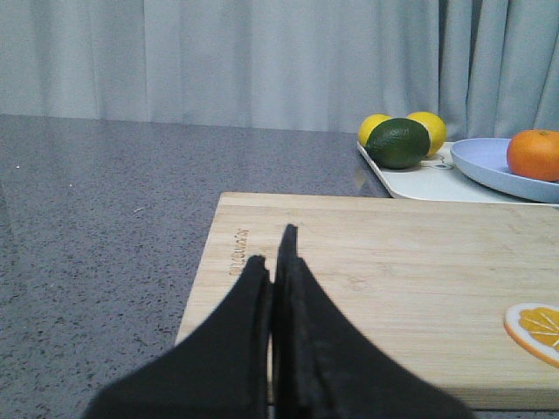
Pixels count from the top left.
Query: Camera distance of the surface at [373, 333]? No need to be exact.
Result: 23 cm.
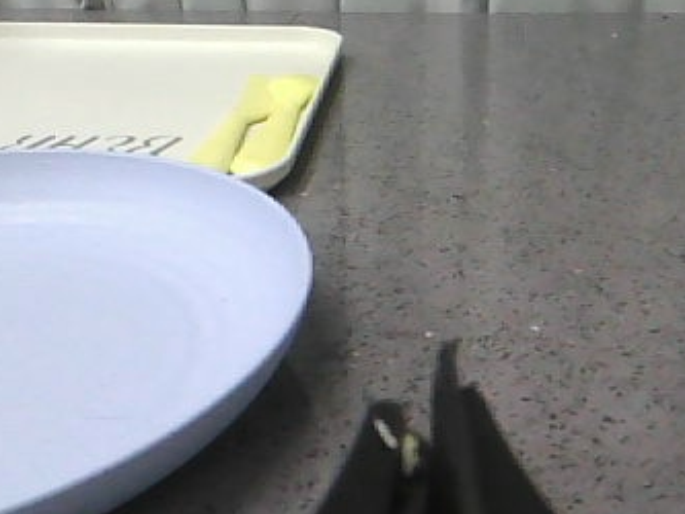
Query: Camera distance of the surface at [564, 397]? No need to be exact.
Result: 29 cm.
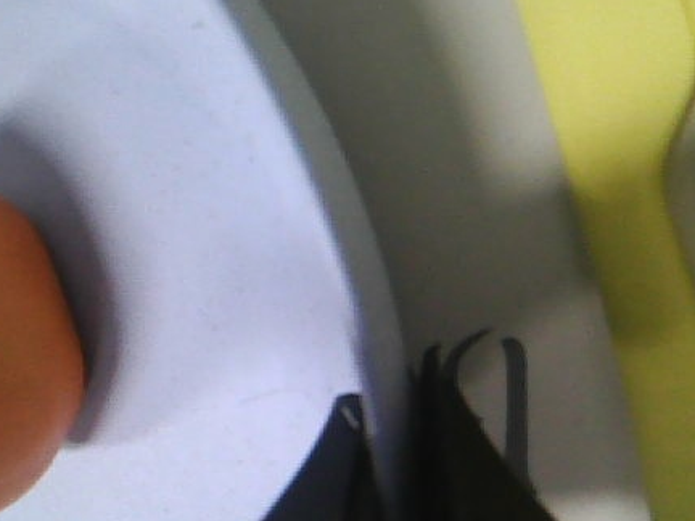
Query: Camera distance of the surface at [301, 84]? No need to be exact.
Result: 13 cm.
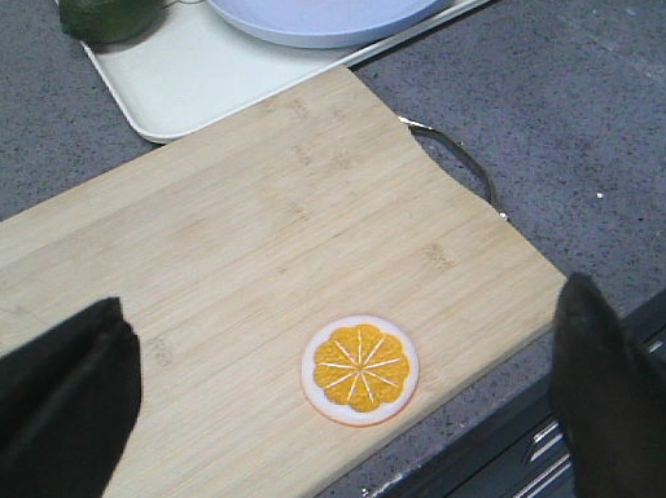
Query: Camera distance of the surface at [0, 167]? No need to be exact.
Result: 45 cm.
